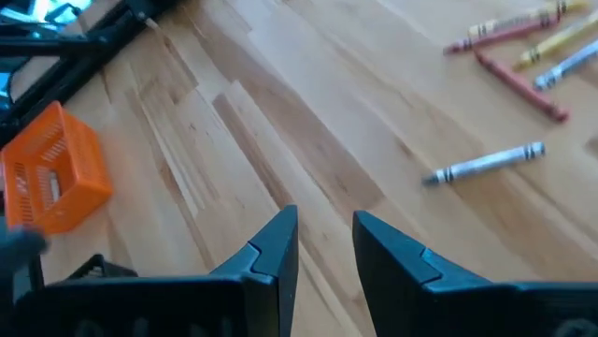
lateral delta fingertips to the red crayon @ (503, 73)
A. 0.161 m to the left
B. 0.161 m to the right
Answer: B
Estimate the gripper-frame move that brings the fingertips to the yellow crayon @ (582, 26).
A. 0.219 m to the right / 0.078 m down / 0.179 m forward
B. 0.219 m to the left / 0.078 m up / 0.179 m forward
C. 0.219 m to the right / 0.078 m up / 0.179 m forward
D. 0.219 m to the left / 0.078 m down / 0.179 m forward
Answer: C
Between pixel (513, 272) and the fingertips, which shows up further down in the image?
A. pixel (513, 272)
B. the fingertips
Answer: A
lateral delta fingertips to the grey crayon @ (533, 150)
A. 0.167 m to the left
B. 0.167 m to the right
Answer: B
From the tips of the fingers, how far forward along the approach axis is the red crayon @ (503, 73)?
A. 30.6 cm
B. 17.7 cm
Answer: B
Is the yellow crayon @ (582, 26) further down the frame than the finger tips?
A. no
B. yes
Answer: A
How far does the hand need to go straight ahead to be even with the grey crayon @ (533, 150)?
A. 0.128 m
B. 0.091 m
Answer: A
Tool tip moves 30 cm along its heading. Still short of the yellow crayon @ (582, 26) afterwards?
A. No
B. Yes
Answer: A
